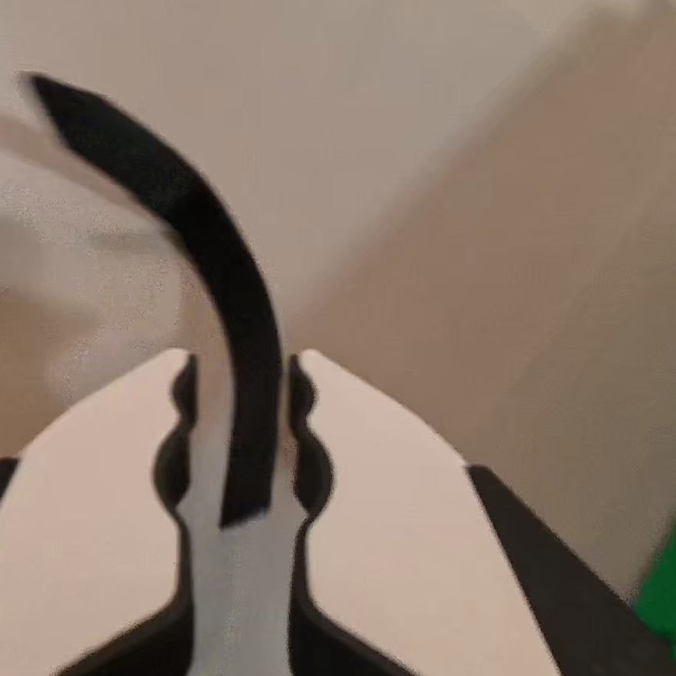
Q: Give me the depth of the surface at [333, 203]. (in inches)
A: 9 inches
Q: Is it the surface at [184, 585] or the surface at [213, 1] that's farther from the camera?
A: the surface at [213, 1]
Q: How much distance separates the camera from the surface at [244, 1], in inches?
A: 9 inches
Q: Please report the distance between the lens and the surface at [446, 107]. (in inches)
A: 10 inches
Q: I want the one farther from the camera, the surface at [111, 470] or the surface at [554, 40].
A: the surface at [554, 40]
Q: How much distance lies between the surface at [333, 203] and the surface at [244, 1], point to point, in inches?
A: 3 inches
